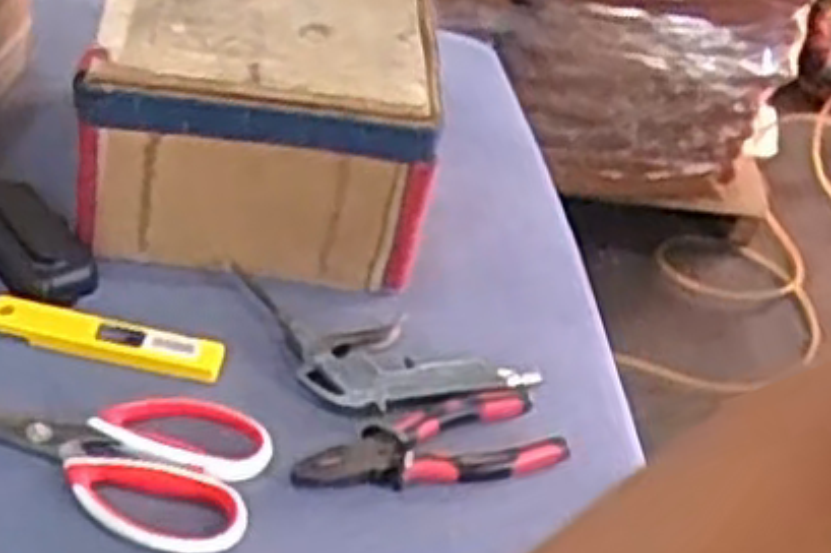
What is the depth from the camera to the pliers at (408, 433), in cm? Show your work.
Opposite edges: (291, 477), (566, 439)
True size parallel to the image plane ≈ 15.0 cm
Size in pixels = √((566 - 291)² + (477 - 439)²) = 278 px
Focal length ≈ 1370 px
Distance = focal length × true size / size in pixels = 1370 × 15.0 / 278 = 73.9 cm
